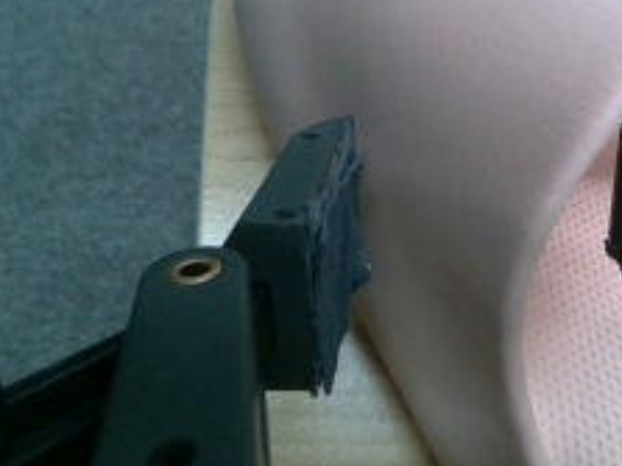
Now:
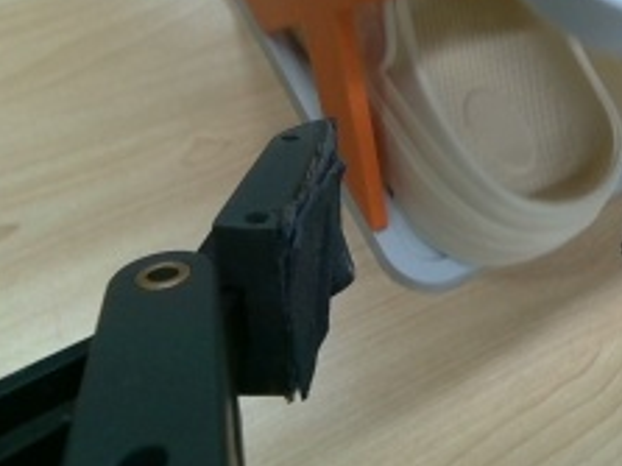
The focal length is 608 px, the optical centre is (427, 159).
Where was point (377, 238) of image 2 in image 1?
out of view
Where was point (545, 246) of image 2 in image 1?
out of view
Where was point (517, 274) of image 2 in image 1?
out of view
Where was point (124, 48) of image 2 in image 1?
out of view
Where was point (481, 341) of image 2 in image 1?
out of view
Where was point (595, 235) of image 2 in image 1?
out of view
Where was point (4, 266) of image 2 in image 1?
out of view
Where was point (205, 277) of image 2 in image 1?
on the gripper
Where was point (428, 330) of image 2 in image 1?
out of view
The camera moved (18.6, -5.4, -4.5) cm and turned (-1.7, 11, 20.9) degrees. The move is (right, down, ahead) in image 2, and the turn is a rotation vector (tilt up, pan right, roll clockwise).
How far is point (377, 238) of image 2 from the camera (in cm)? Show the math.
Match in image 1: out of view, so can't triangulate
Depth ~ 24.4 cm
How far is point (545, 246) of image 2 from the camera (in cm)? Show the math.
Match in image 1: out of view, so can't triangulate
Depth ~ 22.7 cm
